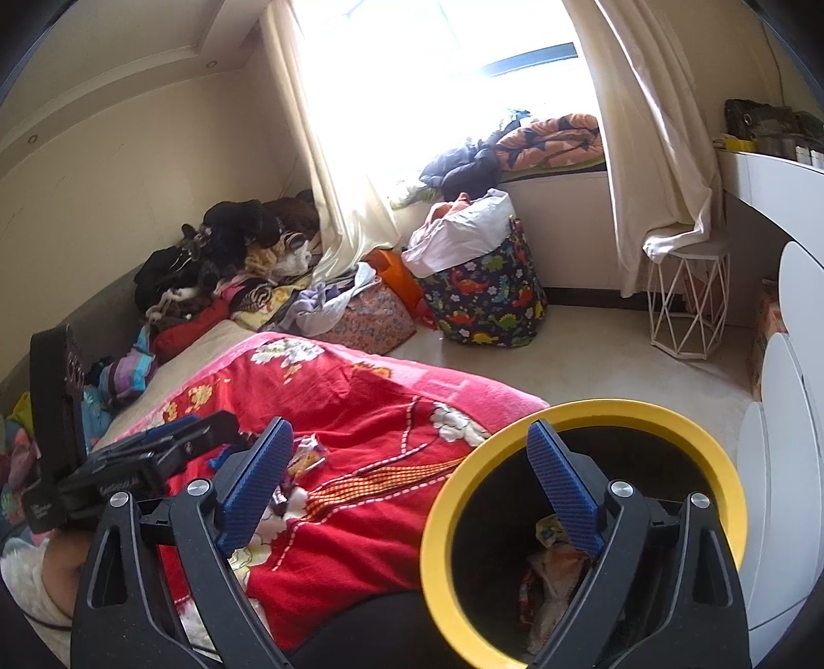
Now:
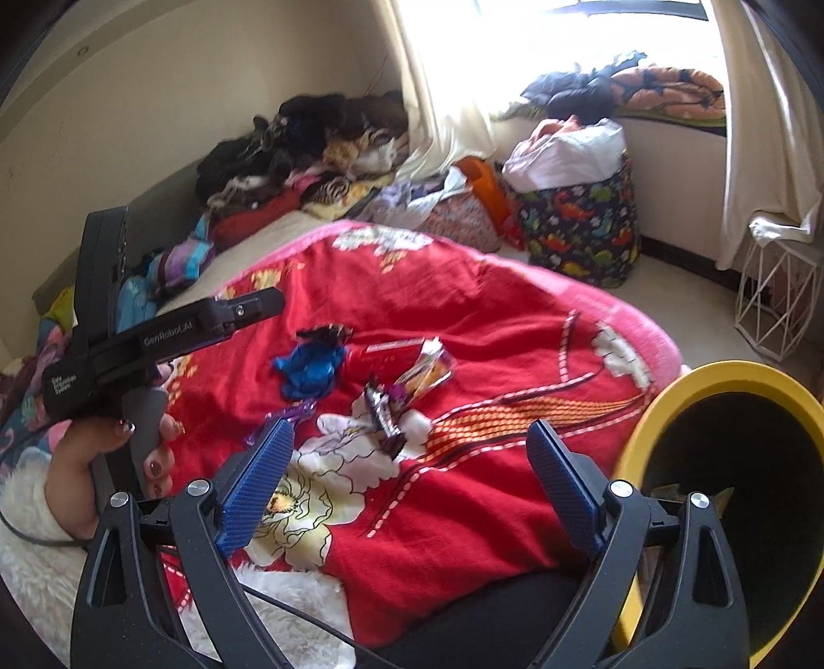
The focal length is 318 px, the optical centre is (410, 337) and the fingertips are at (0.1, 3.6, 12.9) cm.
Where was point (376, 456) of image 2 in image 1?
[273, 518]
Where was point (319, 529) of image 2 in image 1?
[243, 569]
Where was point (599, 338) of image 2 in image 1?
[435, 415]
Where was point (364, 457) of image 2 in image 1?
[266, 519]
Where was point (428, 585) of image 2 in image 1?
[311, 599]
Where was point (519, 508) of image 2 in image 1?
[368, 544]
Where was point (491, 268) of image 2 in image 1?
[357, 372]
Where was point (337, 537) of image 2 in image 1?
[254, 572]
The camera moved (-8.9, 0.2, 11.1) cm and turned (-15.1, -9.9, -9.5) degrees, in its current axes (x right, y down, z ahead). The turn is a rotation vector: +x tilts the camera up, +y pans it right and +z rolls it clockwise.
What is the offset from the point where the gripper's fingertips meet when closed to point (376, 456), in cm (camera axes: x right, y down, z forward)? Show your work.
In image 1: (273, 518)
Lens distortion: too large to triangulate
Depth ≈ 21.2 cm
Right of the camera ≈ -2.4 cm
Down from the camera ≈ 8.4 cm
Offset = (right, down, depth) − fingertips = (-2.4, 8.4, 21.2) − (0.1, 3.6, 12.9) = (-2.5, 4.8, 8.3) cm
Is that point where the fingertips would close? no
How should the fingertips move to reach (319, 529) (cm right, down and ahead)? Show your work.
In image 1: (243, 569)
Lens distortion: too large to triangulate
Depth ≈ 18.2 cm
Right of the camera ≈ -6.3 cm
Down from the camera ≈ 13.2 cm
Offset = (right, down, depth) − fingertips = (-6.3, 13.2, 18.2) − (0.1, 3.6, 12.9) = (-6.4, 9.6, 5.3) cm
Is that point where the fingertips would close? no
